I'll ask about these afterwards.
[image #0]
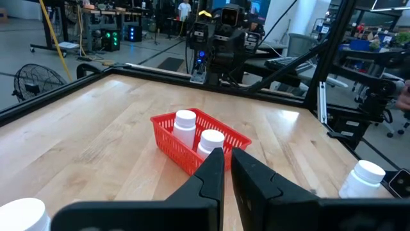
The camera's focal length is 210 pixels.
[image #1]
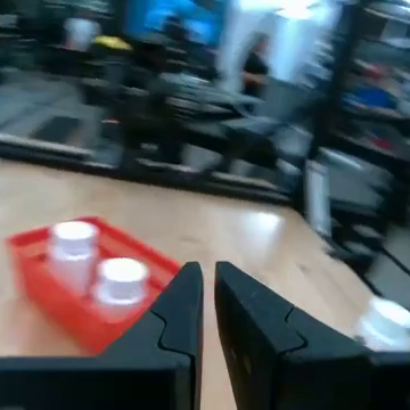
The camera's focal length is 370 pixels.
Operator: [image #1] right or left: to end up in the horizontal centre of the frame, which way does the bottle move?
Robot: Right.
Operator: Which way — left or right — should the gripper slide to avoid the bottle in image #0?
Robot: Left.
